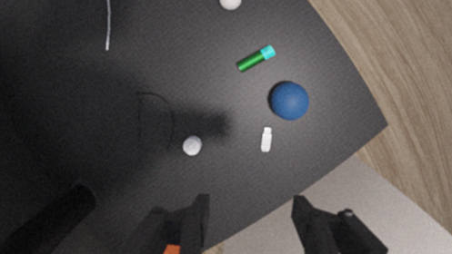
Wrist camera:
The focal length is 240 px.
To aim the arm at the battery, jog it 1.1 inches to the right and 4.2 inches up.
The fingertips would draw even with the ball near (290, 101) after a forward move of 11.1 inches.
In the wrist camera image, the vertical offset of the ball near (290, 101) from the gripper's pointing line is 1.3 inches up.
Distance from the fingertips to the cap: 13.8 inches.
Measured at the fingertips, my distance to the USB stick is 13.8 inches.
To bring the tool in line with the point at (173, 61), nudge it left.
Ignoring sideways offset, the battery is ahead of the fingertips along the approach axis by 13.0 inches.
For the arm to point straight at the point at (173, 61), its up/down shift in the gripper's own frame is 4.2 inches up.
